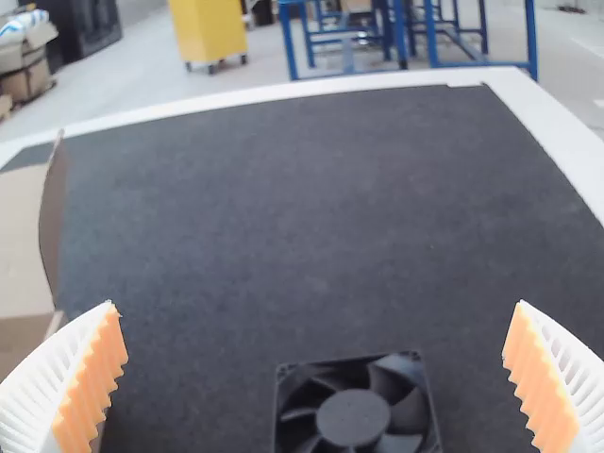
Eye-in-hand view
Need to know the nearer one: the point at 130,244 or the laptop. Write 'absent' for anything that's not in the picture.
absent

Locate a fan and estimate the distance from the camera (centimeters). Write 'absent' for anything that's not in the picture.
358,408, 28.5 cm

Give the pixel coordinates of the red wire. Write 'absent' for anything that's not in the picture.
absent

